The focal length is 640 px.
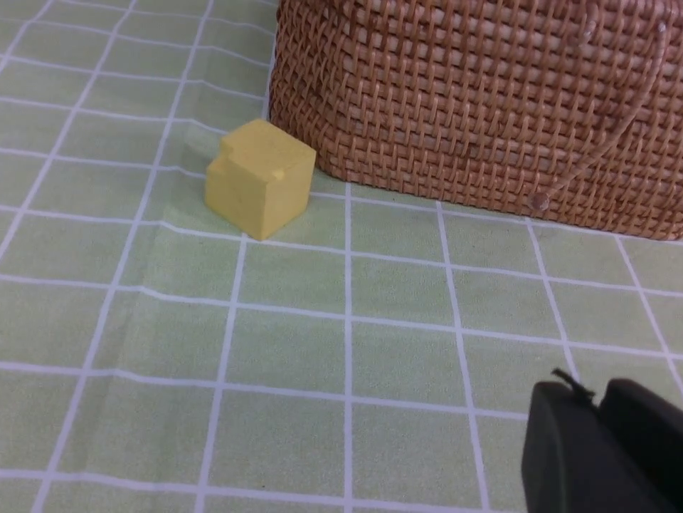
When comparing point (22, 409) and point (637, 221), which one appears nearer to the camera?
point (22, 409)

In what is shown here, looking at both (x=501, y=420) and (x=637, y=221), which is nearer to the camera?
(x=501, y=420)

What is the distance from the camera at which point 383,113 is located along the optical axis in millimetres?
312

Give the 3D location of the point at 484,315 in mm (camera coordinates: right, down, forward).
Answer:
(66, 27, 294)

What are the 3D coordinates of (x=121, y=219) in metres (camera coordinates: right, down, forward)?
(-0.101, -0.017, 0.296)

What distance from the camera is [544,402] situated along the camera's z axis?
0.108 metres

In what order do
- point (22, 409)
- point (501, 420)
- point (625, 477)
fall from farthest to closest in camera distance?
point (501, 420) > point (22, 409) > point (625, 477)

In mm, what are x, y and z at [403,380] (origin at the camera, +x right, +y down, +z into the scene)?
(25, 50, 261)

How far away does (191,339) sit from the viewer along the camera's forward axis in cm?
25.7

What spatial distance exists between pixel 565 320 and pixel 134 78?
0.273 meters

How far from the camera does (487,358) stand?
27.6cm

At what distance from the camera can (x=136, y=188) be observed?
0.313 m

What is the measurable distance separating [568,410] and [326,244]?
0.701 feet

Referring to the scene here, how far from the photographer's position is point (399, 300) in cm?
29.2

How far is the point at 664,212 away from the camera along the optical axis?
33.6cm

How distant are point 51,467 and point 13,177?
153mm

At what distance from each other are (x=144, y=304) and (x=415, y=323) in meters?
0.116

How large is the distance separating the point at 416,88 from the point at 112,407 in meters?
0.189

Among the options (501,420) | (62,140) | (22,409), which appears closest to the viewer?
(22,409)

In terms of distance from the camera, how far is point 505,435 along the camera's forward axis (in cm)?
25.0

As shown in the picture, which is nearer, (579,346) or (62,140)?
(579,346)

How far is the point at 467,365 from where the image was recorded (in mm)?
272

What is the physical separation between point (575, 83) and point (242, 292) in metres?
0.174
